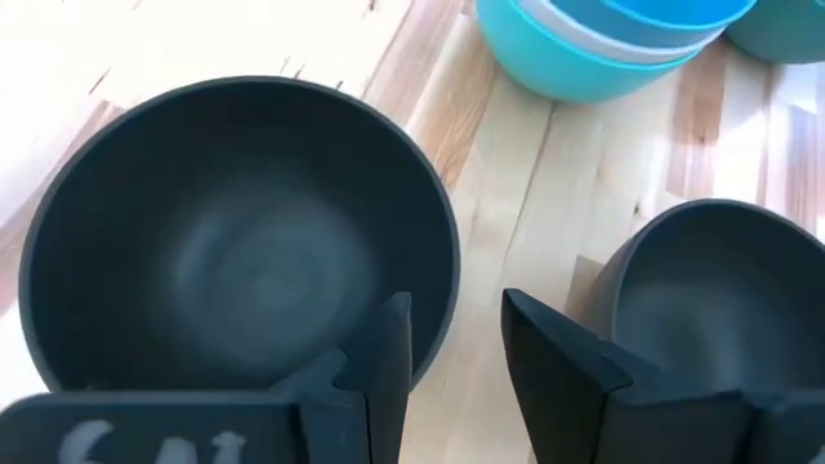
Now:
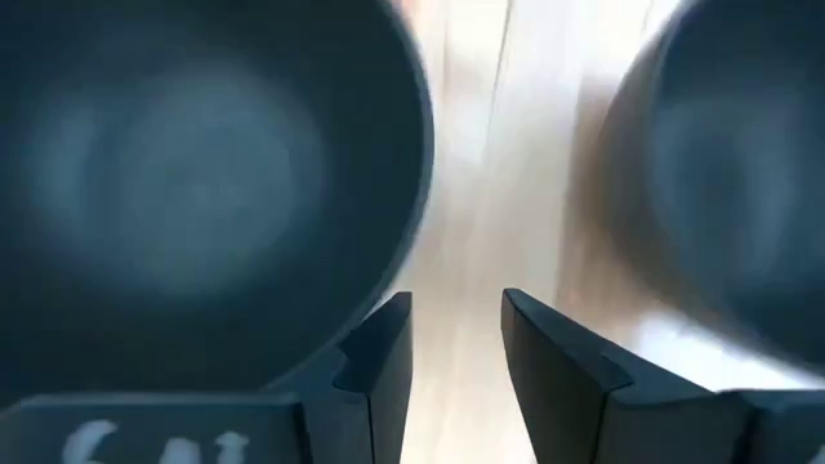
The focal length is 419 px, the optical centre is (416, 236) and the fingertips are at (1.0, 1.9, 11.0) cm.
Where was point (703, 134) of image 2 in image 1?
[670, 309]
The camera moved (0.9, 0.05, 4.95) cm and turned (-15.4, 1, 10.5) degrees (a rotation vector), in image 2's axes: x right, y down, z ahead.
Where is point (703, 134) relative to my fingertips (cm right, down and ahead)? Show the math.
Same point in image 1: (670, 309)
Lens distortion: small
Without the rotation = (670, 309) rotated by (15.4, -1, -10.5) degrees = (660, 149)
Disparity in x = 660 - 703 = -43 px
Pixels from centre = 660 - 416 = 244 px
Depth = (focal length * move right - pixels from centre * move ahead) / disparity = (419 * 0.9 - 244 * 4.95) / (-43) = (377.1 - 1207.8) / (-43) = -830.7 / (-43) = 19.3 cm
Right of the camera = (x - centre x) * depth / focal length = (703 - 416) * 19.3 / 419 = 13.2 cm
Down from the camera = (y - centre y) * depth / focal length = (134 - 236) * 19.3 / 419 = -4.7 cm
Offset = (right, down, depth) - fingertips = (13.2, -4.7, 19.3) - (1.0, 1.9, 11.0) = (12.2, -6.6, 8.3) cm
Between the fingers? no
